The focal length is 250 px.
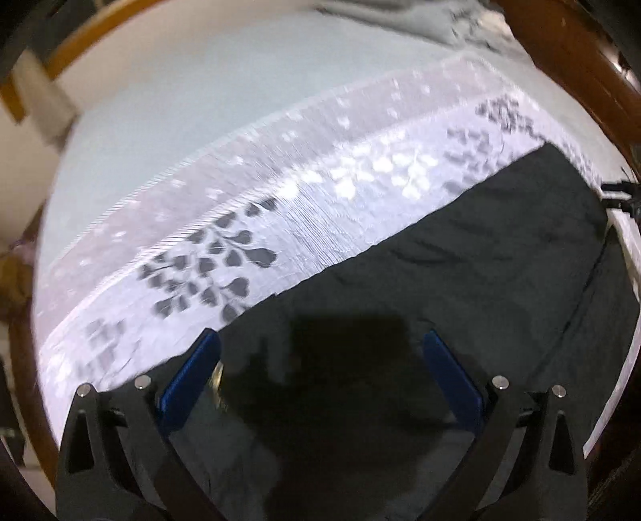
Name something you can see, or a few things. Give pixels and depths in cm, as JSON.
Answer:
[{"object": "pants", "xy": [460, 280], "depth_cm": 20.5}]

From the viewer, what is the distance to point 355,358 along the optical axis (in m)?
0.192

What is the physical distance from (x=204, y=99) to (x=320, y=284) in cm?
47.2

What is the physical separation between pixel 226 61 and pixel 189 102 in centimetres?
21.4

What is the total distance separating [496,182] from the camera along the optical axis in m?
0.260

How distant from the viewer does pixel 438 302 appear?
0.198 metres

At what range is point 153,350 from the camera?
203mm

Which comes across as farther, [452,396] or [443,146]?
[443,146]

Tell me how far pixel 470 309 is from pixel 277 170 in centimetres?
27.0

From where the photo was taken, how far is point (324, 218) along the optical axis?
26.0 centimetres

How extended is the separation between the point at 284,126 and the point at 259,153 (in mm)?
68

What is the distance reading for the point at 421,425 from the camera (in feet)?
0.534

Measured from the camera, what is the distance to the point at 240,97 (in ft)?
1.252

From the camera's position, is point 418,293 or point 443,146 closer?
point 418,293

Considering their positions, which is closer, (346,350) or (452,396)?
(452,396)

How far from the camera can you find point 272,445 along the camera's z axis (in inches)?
6.28

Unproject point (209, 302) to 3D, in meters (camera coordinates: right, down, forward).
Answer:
(-0.111, 0.039, 0.224)

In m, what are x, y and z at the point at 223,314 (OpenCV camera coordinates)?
(-0.094, 0.048, 0.219)
